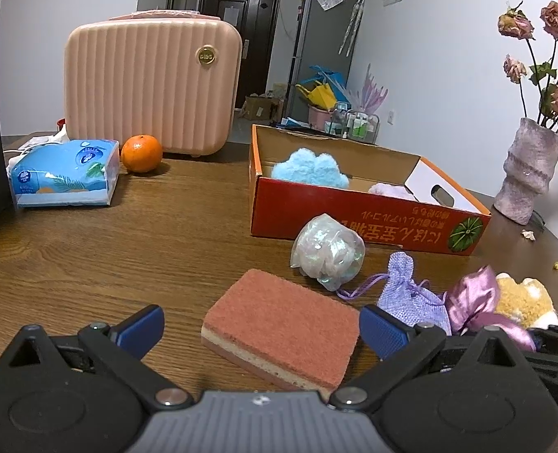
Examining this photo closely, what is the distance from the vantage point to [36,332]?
7.1 centimetres

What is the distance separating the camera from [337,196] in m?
0.308

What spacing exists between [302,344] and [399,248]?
0.226 metres

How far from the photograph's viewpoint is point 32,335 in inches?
2.72

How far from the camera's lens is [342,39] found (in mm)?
2515

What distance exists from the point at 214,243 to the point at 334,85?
8.016 ft

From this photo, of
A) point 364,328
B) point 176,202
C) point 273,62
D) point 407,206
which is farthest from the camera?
point 273,62

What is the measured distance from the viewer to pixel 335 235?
25.5cm

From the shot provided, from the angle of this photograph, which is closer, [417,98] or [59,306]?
[59,306]

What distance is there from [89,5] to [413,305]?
9.899ft

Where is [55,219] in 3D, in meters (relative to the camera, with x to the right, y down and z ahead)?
(-0.258, -0.009, 0.287)

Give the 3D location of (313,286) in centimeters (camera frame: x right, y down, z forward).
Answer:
(3.2, 5.5, 27.7)

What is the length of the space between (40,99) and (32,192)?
296.9 centimetres

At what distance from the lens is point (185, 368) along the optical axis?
7.22 inches

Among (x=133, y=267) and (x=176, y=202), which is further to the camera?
(x=176, y=202)

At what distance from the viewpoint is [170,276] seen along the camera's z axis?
25.5cm

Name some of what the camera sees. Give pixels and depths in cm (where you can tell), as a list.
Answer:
- blue tissue pack [65,173]: 28.8 cm
- iridescent mesh ball [326,251]
- blue fluffy toy [309,169]: 34.6 cm
- red cardboard box [367,220]: 32.9 cm
- pink suitcase [154,85]: 41.0 cm
- red-brown sponge [285,323]: 19.7 cm

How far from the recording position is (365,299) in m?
0.274
